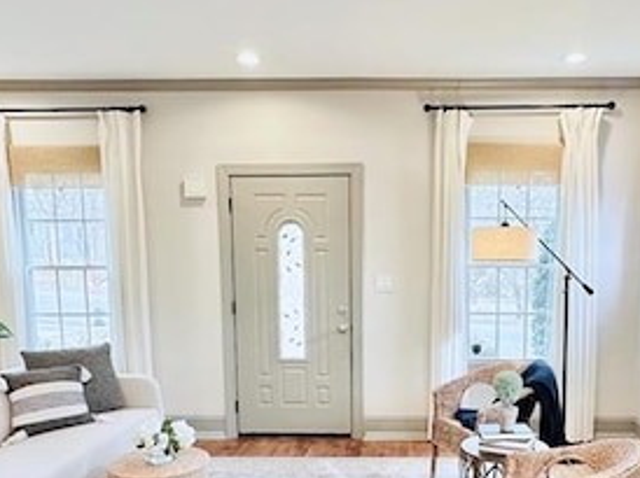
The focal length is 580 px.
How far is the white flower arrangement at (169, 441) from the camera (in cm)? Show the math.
Endpoints: (142, 458), (192, 426)
Actual size ~ 29.0 cm
Size in the image = sqrt((192 - 142)**2 + (458 - 426)**2) = 59 px
Distance = focal length * actual size / size in the image = 580 * 29.0 / 59 = 285.1 cm
